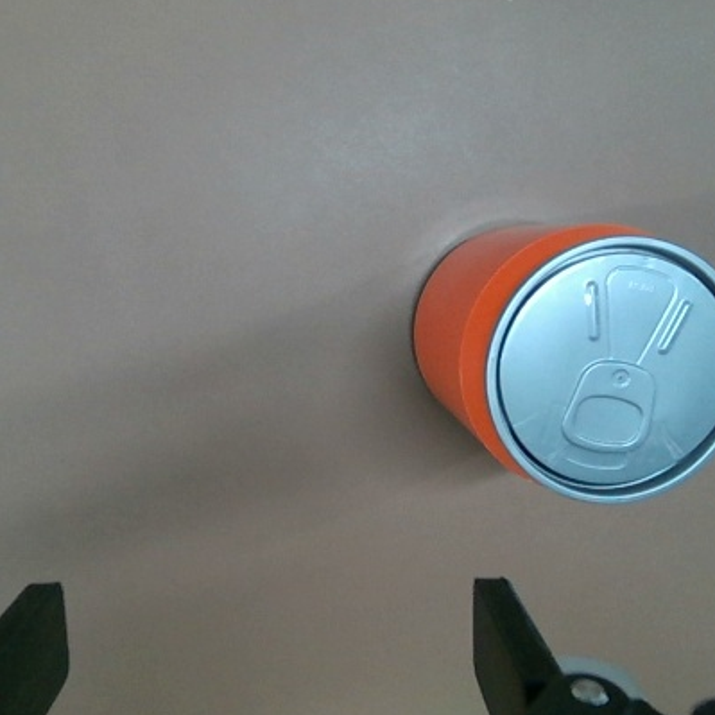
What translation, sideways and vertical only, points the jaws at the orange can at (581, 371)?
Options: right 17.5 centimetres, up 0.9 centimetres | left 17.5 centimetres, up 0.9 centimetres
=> right 17.5 centimetres, up 0.9 centimetres
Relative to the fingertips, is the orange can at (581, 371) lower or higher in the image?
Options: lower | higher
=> higher
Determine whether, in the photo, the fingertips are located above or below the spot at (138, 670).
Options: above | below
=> above
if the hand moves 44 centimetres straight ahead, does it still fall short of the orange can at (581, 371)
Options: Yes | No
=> No
